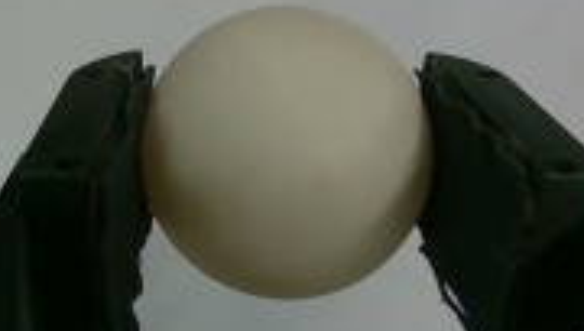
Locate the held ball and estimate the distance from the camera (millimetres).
(283, 154), 85 mm

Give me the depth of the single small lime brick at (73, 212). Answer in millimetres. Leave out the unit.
single small lime brick not found

